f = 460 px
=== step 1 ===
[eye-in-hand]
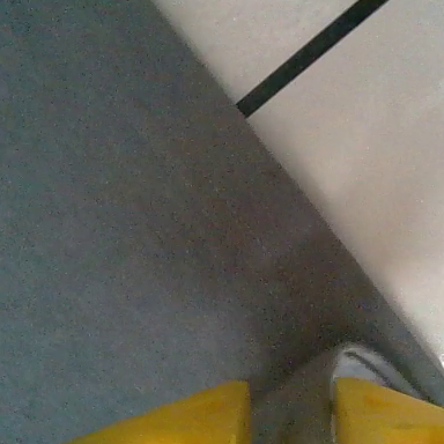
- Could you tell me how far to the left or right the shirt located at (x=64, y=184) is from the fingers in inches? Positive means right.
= -2.2
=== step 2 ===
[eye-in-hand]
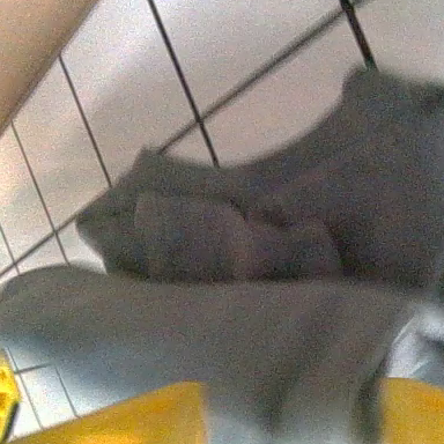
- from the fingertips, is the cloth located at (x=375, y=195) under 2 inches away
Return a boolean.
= False
